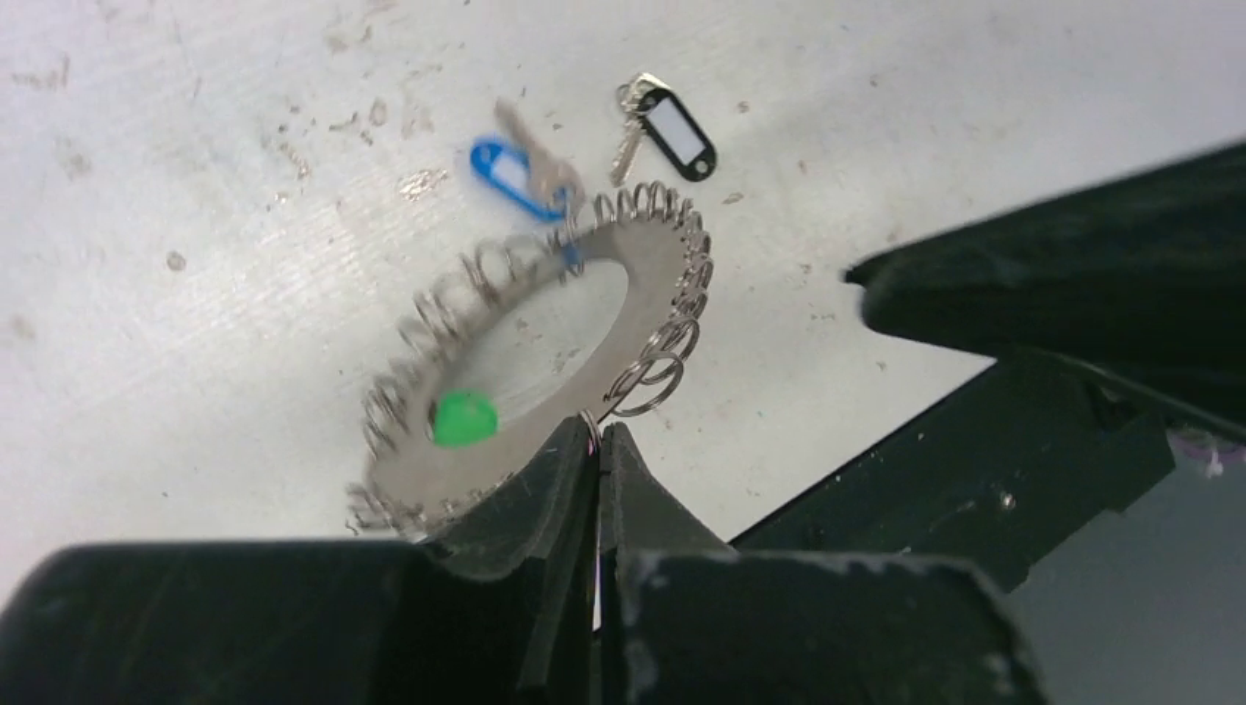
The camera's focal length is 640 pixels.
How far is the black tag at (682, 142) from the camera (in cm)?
29.8
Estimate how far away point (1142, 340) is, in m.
0.067
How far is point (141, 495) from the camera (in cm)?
25.6
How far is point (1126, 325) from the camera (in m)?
0.065
